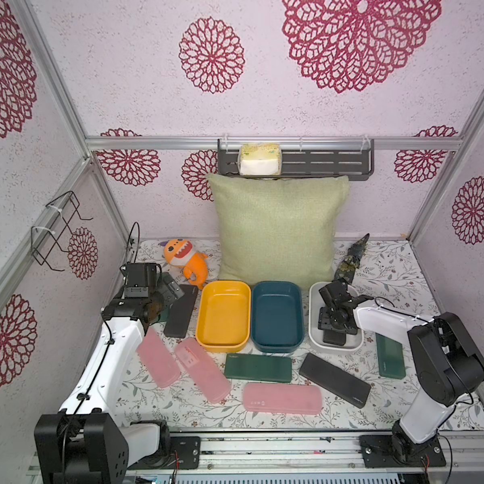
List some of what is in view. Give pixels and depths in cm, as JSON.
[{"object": "dark green pencil case front", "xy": [272, 368], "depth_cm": 89.2}]
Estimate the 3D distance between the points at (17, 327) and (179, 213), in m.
0.65
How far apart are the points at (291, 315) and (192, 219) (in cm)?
54.9
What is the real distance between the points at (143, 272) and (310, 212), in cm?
50.1
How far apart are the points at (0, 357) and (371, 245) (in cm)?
121.0
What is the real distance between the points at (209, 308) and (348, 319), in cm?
50.0
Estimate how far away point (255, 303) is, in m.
1.03
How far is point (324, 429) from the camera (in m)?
0.80
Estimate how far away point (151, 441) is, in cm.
62.0
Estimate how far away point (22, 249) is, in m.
0.70
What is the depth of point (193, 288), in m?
1.06
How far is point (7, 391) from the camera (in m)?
0.68
